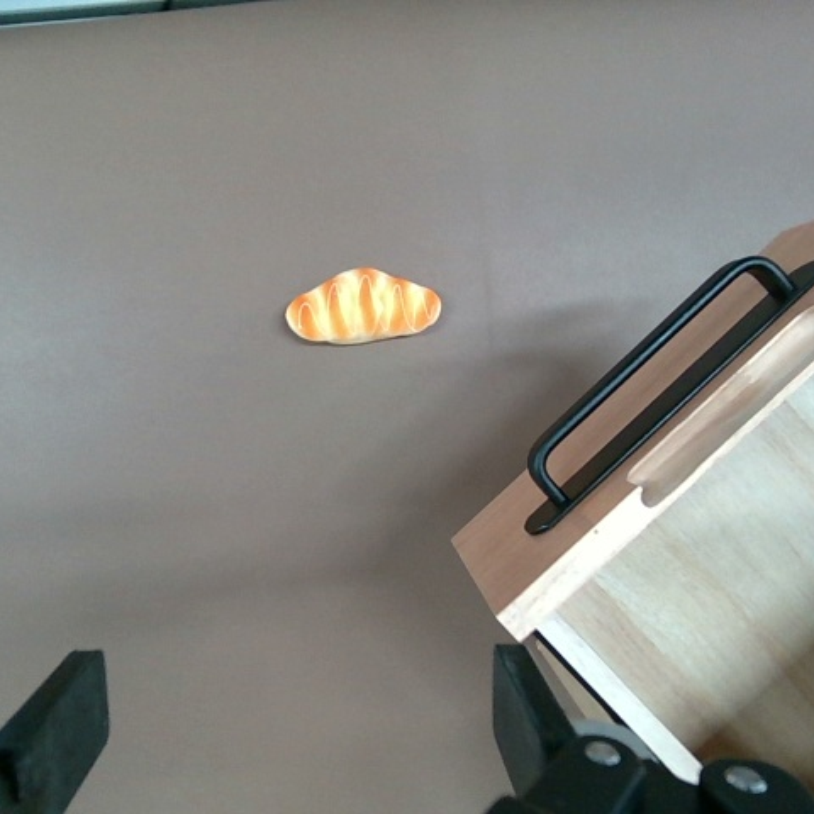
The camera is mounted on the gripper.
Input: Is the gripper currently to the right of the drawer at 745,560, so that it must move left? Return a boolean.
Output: False
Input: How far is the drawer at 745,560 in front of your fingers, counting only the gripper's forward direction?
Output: Estimated 22cm.
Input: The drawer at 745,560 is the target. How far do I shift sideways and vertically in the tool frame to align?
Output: It's 26cm right and 7cm down in the gripper's frame.
